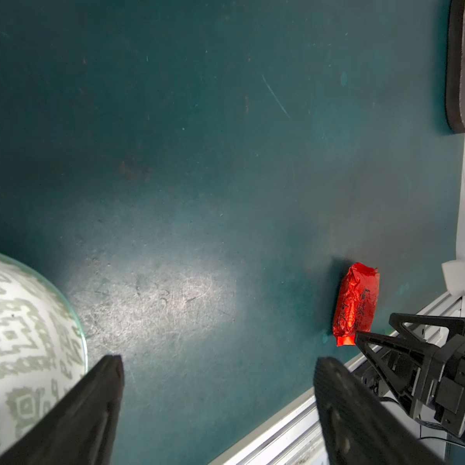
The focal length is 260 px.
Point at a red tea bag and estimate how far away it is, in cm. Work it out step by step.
Position in the image: (359, 286)
Edges: (348, 344), (364, 265)
Span in pixels = √((364 − 348)² + (344 − 265)²) = 81 px
True span ≈ 9.1 cm
Depth = focal length × true span / span in pixels = 260 × 9.1 / 81 = 29.2 cm
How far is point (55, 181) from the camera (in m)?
0.154
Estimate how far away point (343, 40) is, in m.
0.273
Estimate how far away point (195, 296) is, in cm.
21.3
